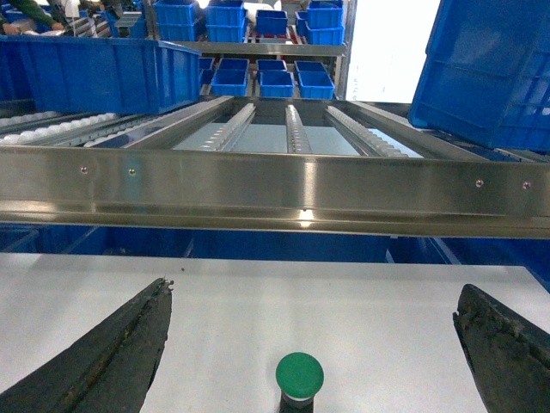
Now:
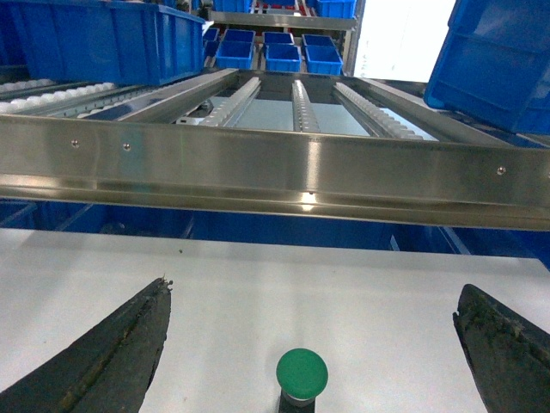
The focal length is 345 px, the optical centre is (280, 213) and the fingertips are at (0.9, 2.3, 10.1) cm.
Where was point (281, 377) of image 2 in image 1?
[280, 378]
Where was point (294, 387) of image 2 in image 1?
[292, 387]
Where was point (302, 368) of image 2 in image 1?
[299, 370]
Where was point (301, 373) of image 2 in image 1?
[299, 374]
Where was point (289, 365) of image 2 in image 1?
[287, 367]
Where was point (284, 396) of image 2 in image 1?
[283, 398]
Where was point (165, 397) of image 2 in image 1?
[169, 406]
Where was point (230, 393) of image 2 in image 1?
[232, 400]
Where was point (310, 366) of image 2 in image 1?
[308, 368]
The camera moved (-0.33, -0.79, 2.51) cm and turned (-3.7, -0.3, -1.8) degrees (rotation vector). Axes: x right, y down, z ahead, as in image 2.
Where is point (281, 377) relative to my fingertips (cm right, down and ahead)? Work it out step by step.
Match in image 1: (280, 378)
Lens distortion: small
Corrected for the turn = (280, 378) rotated by (3.7, 0.3, 1.8) degrees = (277, 351)
Disparity in y = 351 - 377 = -26 px
Pixels from centre = 351 - 213 = 138 px
Depth = (focal length * move down - pixels from centre * move ahead) / disparity = (345 * (-0.79) - 138 * 2.51) / (-26) = (-272.55 - 346.38) / (-26) = -618.93 / (-26) = 23.8 cm
Right of the camera = (x - centre x) * depth / focal length = (281 - 280) * 23.8 / 345 = 0.1 cm
Down from the camera = (y - centre y) * depth / focal length = (377 - 213) * 23.8 / 345 = 11.3 cm
Offset = (right, down, depth) - fingertips = (0.1, 11.3, 23.8) - (0.9, 2.3, 10.1) = (-0.8, 9.0, 13.7) cm
Is that point where the fingertips would close? no
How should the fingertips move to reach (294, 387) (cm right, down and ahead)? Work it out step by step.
Match in image 1: (292, 387)
Lens distortion: small
Corrected for the turn = (292, 387) rotated by (3.7, 0.3, 1.8) degrees = (288, 360)
Disparity in y = 360 - 387 = -27 px
Pixels from centre = 360 - 213 = 147 px
Depth = (focal length * move down - pixels from centre * move ahead) / disparity = (345 * (-0.79) - 147 * 2.51) / (-27) = (-272.55 - 368.97) / (-27) = -641.52 / (-27) = 23.8 cm
Right of the camera ≈ 1.0 cm
Down from the camera ≈ 12.2 cm
Offset = (right, down, depth) - fingertips = (1.0, 12.2, 23.8) - (0.9, 2.3, 10.1) = (0.1, 9.9, 13.7) cm
Is that point where the fingertips would close? no
